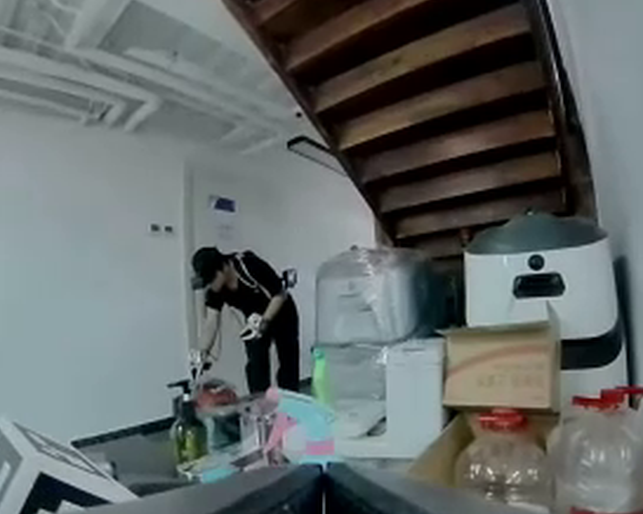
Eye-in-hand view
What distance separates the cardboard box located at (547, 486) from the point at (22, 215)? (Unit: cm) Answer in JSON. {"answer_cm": 280}
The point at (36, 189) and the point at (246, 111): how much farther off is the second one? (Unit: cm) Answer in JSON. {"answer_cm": 62}
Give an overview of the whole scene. A person in dark clothes and white gloves bends forward near a white wall, reaching down toward a cluttered area. Nearby are pump and green bottles, clear containers with red lids, a cardboard box and large white and grey items, some wrapped in plastic. A wooden staircase slopes overhead, and white pipes or ducts run along the ceiling.
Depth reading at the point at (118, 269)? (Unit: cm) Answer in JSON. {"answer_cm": 229}
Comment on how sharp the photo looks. Somewhat blurry and low resolution.
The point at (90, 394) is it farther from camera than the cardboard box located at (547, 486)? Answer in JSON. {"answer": true}
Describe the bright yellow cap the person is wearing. The cap the person is wearing is black, not bright yellow.
